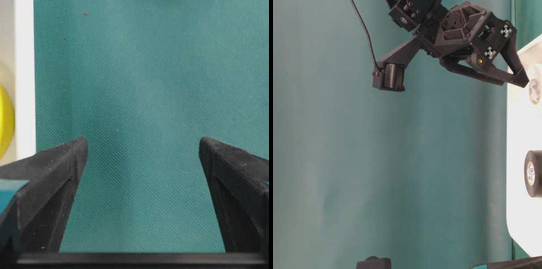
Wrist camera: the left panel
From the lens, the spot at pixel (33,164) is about twelve centimetres away.
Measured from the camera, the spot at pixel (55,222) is thirteen centimetres away.
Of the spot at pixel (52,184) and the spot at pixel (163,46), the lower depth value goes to the spot at pixel (52,184).
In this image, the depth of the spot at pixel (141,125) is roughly twenty-three centimetres.
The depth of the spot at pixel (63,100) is twenty-three centimetres.
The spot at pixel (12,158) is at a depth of twenty-three centimetres.
